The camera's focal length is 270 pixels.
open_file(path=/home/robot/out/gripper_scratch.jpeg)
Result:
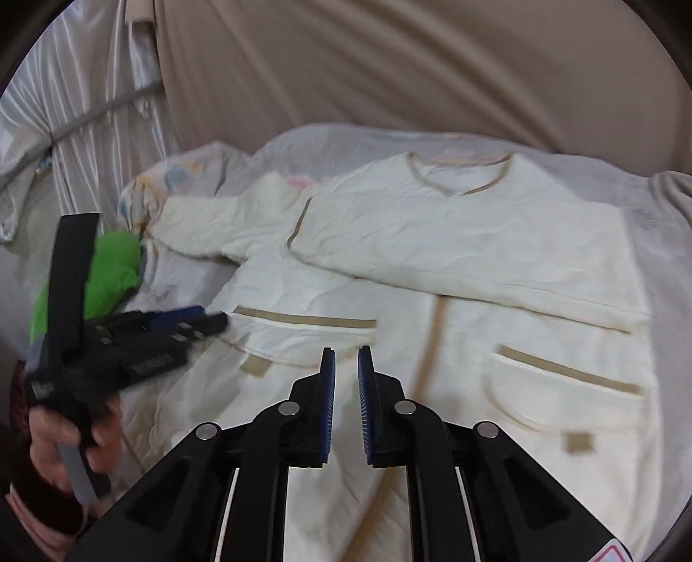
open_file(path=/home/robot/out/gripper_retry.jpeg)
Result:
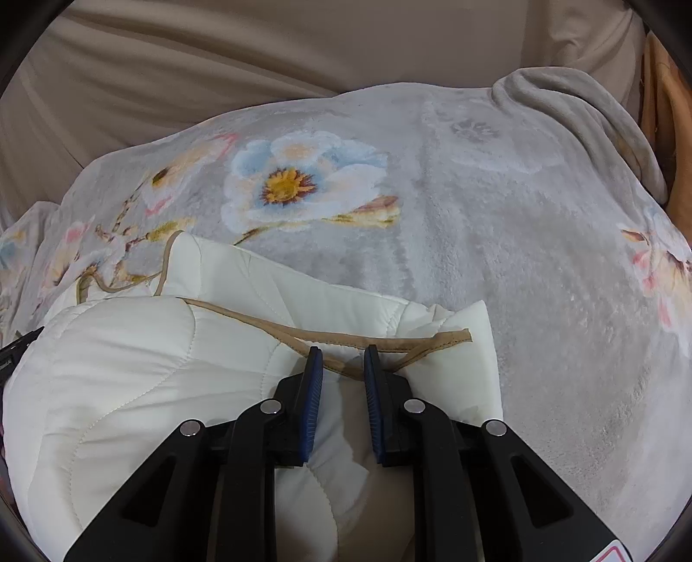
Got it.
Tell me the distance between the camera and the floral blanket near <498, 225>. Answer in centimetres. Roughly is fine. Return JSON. {"answer_cm": 18}
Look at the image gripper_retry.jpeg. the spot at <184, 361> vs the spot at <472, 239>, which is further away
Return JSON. {"answer": "spot at <472, 239>"}
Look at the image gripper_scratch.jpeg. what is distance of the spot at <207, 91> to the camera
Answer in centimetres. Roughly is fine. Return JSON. {"answer_cm": 53}
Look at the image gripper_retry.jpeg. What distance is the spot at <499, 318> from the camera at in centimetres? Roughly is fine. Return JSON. {"answer_cm": 14}
